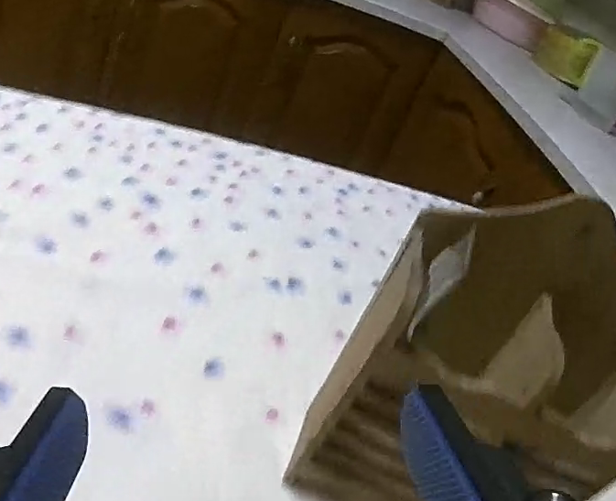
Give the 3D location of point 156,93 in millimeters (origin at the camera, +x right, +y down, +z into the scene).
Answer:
(-336, -353, 1203)

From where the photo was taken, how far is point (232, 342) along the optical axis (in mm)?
340

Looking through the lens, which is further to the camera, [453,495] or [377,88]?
[377,88]

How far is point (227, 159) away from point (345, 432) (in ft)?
1.028

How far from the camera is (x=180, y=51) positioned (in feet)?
3.779

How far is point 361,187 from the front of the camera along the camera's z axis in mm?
552

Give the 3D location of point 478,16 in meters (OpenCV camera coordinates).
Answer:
(0.529, -0.699, 1.554)

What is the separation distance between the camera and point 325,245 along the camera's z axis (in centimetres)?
45.5

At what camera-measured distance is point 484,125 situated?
1019 millimetres

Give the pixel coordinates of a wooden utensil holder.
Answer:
(505, 368)

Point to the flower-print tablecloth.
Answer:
[48,288]

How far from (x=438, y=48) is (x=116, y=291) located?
1.108 meters

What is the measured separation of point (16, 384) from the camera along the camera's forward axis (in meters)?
0.256

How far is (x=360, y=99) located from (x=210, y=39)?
1.218 feet

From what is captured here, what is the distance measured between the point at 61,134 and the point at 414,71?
0.997m

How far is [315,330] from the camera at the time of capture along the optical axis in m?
0.376

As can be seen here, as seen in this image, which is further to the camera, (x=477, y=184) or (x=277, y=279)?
(x=477, y=184)

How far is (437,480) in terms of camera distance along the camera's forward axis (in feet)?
0.324

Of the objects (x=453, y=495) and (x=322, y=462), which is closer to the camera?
(x=453, y=495)
